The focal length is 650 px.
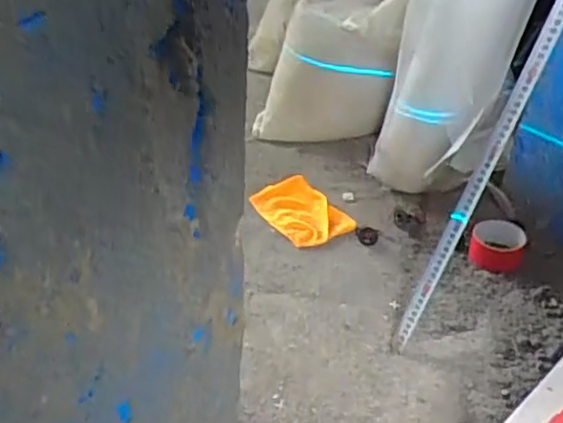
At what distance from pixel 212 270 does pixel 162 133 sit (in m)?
0.068

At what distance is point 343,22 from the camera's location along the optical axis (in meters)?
1.047

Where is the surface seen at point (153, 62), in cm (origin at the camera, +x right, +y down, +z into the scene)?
(-3.8, -4.4, 19.4)

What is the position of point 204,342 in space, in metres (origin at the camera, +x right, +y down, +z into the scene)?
(-0.032, 0.054, 0.269)

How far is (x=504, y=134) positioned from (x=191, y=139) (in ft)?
2.022

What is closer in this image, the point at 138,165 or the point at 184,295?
the point at 138,165

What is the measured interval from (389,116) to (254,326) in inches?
15.33

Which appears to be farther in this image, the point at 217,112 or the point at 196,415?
the point at 196,415

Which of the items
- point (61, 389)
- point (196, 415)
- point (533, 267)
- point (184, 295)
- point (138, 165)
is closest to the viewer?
point (138, 165)

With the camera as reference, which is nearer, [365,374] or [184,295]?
[184,295]

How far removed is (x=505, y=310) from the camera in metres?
0.920

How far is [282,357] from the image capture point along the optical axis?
0.840 meters

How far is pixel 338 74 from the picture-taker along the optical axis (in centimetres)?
111.4

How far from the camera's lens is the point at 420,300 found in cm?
83.0

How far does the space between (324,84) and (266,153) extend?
0.160 meters

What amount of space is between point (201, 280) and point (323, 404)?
22.85 inches

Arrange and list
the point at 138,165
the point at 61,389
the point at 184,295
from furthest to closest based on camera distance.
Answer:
the point at 184,295
the point at 61,389
the point at 138,165

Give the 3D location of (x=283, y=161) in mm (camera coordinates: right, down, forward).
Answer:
(4, -91, 1176)

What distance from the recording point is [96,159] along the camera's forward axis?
0.193 m

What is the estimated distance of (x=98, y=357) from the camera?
233 mm

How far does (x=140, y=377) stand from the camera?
0.833ft

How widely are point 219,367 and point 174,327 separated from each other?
0.042 metres

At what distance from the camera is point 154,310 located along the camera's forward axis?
0.792 ft
